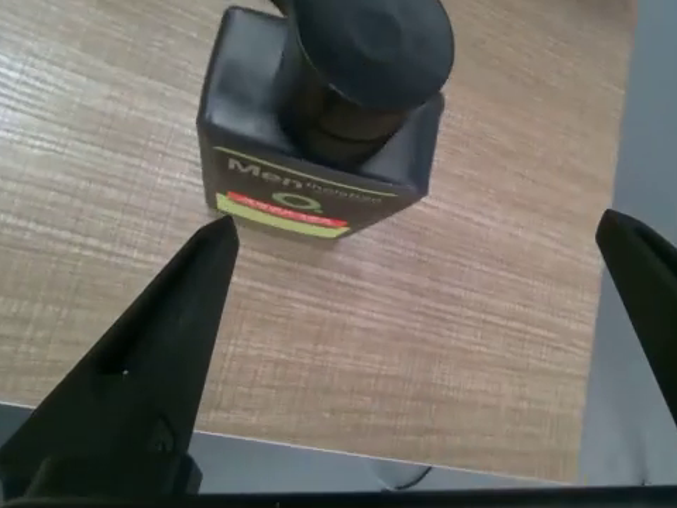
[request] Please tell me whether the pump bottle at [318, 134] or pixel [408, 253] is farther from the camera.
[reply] pixel [408, 253]
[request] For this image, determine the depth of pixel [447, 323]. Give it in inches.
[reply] 8.8 inches
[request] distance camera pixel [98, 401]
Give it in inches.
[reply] 2.8 inches
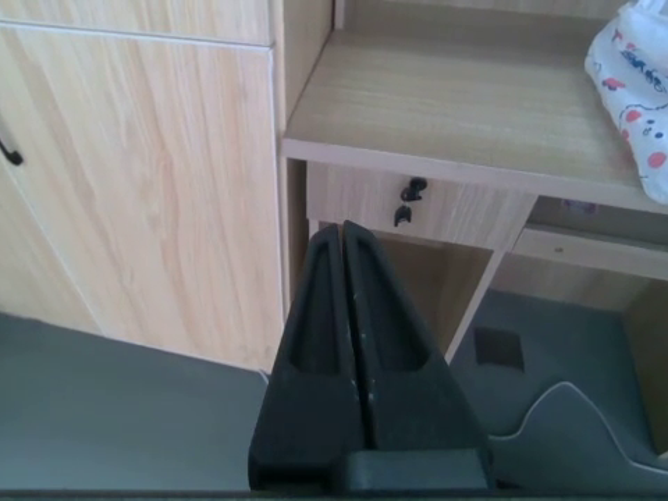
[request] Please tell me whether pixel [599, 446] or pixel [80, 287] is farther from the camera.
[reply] pixel [599, 446]
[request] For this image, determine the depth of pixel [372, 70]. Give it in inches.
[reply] 27.7 inches
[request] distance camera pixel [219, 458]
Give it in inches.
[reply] 38.0 inches
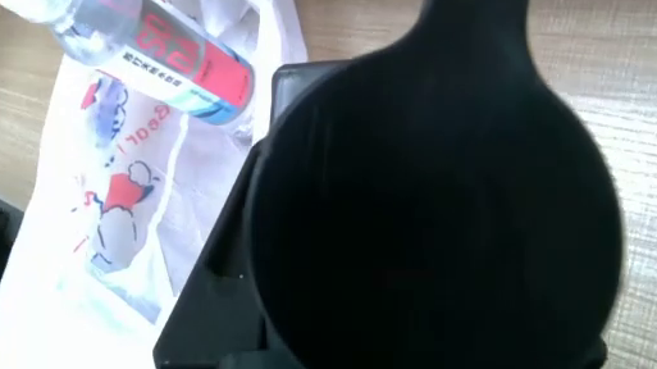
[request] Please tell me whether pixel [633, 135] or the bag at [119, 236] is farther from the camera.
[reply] the bag at [119, 236]
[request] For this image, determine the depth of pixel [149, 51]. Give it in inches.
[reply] 8.7 inches
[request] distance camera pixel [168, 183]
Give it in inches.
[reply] 14.6 inches
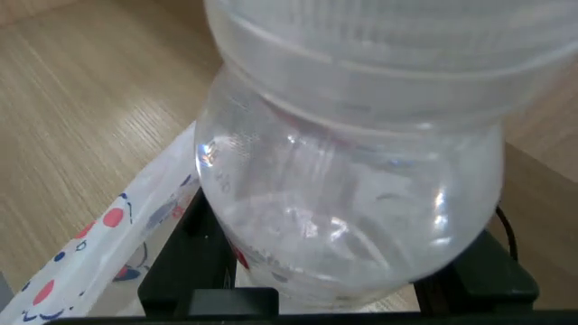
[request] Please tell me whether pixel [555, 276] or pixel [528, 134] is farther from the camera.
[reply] pixel [528, 134]
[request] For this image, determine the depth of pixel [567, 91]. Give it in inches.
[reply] 11.8 inches
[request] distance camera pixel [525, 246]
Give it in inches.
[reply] 11.8 inches
